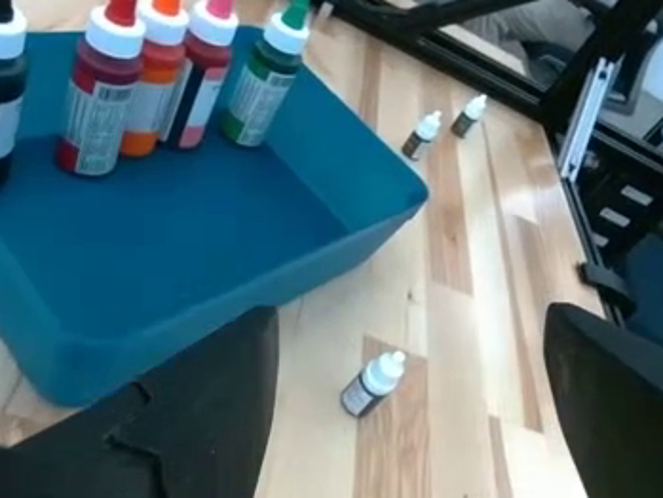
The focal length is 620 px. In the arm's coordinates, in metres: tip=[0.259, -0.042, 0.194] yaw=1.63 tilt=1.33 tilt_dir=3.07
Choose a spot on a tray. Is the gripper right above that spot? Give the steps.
Tray: pixel (114, 263)
Spot straight below the gripper: below the image
Gap right in the image ≈ -0.065 m
Gap up in the image ≈ 0.181 m
Image right, in the arm's axes = (cos(yaw), sin(yaw)) = (cos(1.63), sin(1.63)) = (-0.059, 0.998)
Image up, in the arm's axes = (-sin(yaw), cos(yaw)) = (-0.998, -0.059)
Move = gap right × image right + gap up × image up = -0.065 × (-0.059, 0.998) + 0.181 × (-0.998, -0.059) = (-0.177, -0.076) m
New position = tip + move = (0.259, -0.042) + (-0.177, -0.076) = (0.082, -0.118) m
Distance to move = √((-0.177)² + (-0.076)²) = 0.193 m
Lined up (within 0.02 m)? 0.193 ≥ 0.02, so no
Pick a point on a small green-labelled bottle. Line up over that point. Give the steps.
Small green-labelled bottle: pixel (274, 61)
Spot straight below the gripper: below the image
Gap right in the image ≈ -0.028 m
Gap up in the image ≈ 0.318 m
Image right, in the arm's axes = (cos(yaw), sin(yaw)) = (cos(1.63), sin(1.63)) = (-0.059, 0.998)
Image up, in the arm's axes = (-sin(yaw), cos(yaw)) = (-0.998, -0.059)
Move = gap right × image right + gap up × image up = -0.028 × (-0.059, 0.998) + 0.318 × (-0.998, -0.059) = (-0.316, -0.047) m
New position = tip + move = (0.259, -0.042) + (-0.316, -0.047) = (-0.057, -0.089) m
Distance to move = √((-0.316)² + (-0.047)²) = 0.319 m
Already lined up (within 0.02 m)? 0.319 ≥ 0.02, so no
